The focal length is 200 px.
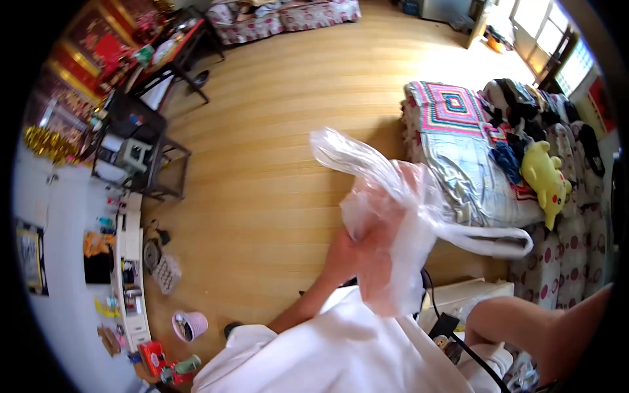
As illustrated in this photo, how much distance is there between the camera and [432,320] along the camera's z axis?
753 mm

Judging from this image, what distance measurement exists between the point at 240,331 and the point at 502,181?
4.672 feet

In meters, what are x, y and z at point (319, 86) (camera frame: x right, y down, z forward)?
(0.000, -1.112, 1.762)

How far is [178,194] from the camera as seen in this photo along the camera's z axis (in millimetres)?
1675

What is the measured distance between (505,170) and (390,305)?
1236 millimetres

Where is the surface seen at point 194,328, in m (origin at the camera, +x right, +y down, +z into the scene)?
(-1.070, 1.112, 1.218)

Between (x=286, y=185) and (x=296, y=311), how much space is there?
4.312 ft

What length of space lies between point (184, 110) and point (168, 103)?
0.443 m

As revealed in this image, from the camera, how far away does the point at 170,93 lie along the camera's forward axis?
6.879ft

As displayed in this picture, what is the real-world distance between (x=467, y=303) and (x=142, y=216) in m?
3.198

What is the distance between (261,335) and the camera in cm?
31.1

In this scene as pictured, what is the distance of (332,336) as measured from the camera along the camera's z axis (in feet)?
0.900

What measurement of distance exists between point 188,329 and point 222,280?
24.23 inches

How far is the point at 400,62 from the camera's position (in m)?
1.671

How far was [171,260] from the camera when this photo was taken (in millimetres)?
1594

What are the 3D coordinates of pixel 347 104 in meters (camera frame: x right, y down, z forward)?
(0.258, -0.871, 1.706)

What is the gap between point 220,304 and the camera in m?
1.455

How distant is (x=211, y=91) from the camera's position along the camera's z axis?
6.344 feet
